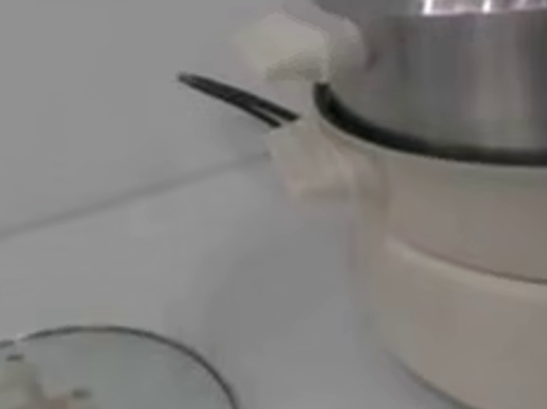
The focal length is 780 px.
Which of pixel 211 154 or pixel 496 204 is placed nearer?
pixel 496 204

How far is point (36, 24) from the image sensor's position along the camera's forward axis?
631 millimetres

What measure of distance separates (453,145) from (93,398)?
0.840 feet

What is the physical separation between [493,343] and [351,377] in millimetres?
101

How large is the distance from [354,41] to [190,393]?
21.7 centimetres

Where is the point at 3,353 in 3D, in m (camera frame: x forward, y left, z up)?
(0.508, 0.185, -0.102)

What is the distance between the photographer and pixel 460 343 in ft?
1.235

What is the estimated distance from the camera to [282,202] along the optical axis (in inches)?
25.64

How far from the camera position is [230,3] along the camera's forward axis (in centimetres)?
66.5

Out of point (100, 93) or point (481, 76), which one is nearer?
point (481, 76)

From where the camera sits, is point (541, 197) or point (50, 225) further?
point (50, 225)

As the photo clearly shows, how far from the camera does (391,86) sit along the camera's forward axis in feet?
1.097

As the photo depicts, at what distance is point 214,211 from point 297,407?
260 millimetres

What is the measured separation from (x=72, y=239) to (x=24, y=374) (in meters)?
0.274

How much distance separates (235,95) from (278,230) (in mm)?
130

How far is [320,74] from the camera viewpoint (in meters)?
0.344

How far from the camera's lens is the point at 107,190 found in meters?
0.701

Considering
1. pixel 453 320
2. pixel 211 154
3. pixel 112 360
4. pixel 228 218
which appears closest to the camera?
pixel 453 320

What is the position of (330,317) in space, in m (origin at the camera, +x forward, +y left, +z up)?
(0.494, -0.033, -0.071)

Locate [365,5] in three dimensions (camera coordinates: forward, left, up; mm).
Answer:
(325, -33, 76)

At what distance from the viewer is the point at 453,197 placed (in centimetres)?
33.6

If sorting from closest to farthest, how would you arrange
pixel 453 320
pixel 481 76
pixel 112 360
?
pixel 481 76 → pixel 453 320 → pixel 112 360

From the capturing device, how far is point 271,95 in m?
0.705
